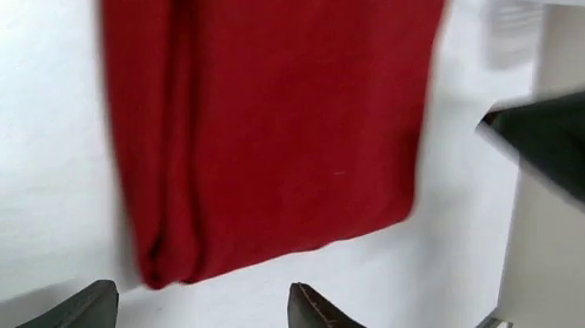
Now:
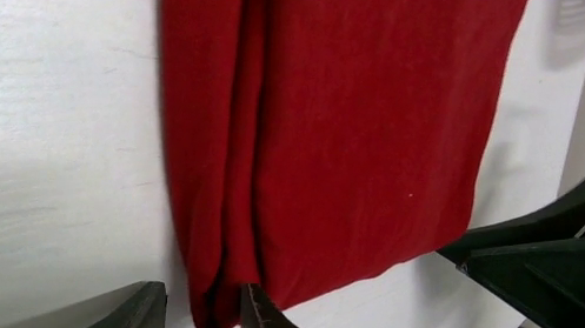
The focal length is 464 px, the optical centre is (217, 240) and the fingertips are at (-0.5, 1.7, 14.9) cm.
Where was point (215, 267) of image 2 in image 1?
[156, 230]
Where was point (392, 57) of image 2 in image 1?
[311, 53]
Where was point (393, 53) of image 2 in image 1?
[312, 50]
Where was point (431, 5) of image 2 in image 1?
[345, 9]
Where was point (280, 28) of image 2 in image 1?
[205, 28]
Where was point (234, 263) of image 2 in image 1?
[173, 229]
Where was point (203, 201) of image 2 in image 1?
[143, 174]
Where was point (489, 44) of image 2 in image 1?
[414, 43]
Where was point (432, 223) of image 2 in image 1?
[370, 204]
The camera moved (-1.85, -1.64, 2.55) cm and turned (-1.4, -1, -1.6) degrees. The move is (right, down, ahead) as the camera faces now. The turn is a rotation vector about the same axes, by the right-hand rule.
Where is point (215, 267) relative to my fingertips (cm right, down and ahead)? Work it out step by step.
Same point in image 1: (156, 230)
Lens distortion: small
With the camera's turn undone = (156, 230) rotated by (1.4, 1, 1.6) degrees = (165, 217)
Disparity in x = 165 − 215 = -50 px
Pixels from centre = 165 − 217 = -52 px
Depth = (focal length × move right − pixels from centre × move ahead) ÷ disparity = (464 × (-1.85) − (-52) × 2.55) ÷ (-50) = (-858.4 − (-132.6)) ÷ (-50) = -725.8 ÷ (-50) = 14.5 cm
Right of the camera = (x − centre x) × depth ÷ focal length = (215 − 217) × 14.5 ÷ 464 = -0.1 cm
Down from the camera = (y − centre y) × depth ÷ focal length = (267 − 240) × 14.5 ÷ 464 = 0.8 cm
Offset = (right, down, depth) − fingertips = (-0.1, 0.8, 14.5) − (-0.5, 1.7, 14.9) = (0.4, -0.9, -0.4) cm
Would closing now pinch that exact spot? yes
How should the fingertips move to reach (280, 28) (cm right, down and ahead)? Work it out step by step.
Same point in image 1: (205, 28)
Lens distortion: small
With the camera's turn undone = (205, 28) rotated by (1.4, 1, 1.6) degrees = (219, 14)
Disparity in x = 219 − 280 = -61 px
Pixels from centre = 219 − 217 = 2 px
Depth = (focal length × move right − pixels from centre × move ahead) ÷ disparity = (464 × (-1.85) − 2 × 2.55) ÷ (-61) = (-858.4 − 5.1) ÷ (-61) = -863.5 ÷ (-61) = 14.2 cm
Right of the camera = (x − centre x) × depth ÷ focal length = (280 − 217) × 14.2 ÷ 464 = 1.9 cm
Down from the camera = (y − centre y) × depth ÷ focal length = (28 − 240) × 14.2 ÷ 464 = -6.5 cm
Offset = (right, down, depth) − fingertips = (1.9, -6.5, 14.2) − (-0.5, 1.7, 14.9) = (2.4, -8.2, -0.7) cm
Would closing now pinch that exact spot? no
